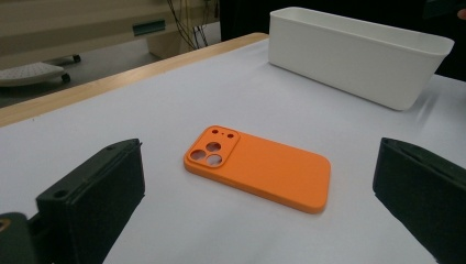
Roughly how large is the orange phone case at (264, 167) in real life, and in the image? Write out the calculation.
Actual size ≈ 14.9 cm
Opposite edges: (194, 144), (327, 188)
Size in the image = √((327 - 194)² + (188 - 144)²) = 140 px
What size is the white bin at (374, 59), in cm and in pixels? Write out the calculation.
Actual size ≈ 25.7 cm
Opposite edges: (269, 42), (430, 75)
Size in the image = √((430 - 269)² + (75 - 42)²) = 164 px
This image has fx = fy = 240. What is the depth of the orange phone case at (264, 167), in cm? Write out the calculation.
Depth = focal length × actual size / size in the image = 240 × 14.9 / 140 = 25.5 cm
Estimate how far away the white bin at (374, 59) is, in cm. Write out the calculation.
Depth = focal length × actual size / size in the image = 240 × 25.7 / 164 = 37.6 cm
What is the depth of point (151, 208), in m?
0.223
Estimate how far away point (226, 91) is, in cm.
39.7
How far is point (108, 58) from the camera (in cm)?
194.0
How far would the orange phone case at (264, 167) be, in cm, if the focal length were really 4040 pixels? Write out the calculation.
Depth = focal length × actual size / size in the image = 4040 × 14.9 / 140 = 430.0 cm
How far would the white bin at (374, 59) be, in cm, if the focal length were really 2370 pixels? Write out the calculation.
Depth = focal length × actual size / size in the image = 2370 × 25.7 / 164 = 371.4 cm
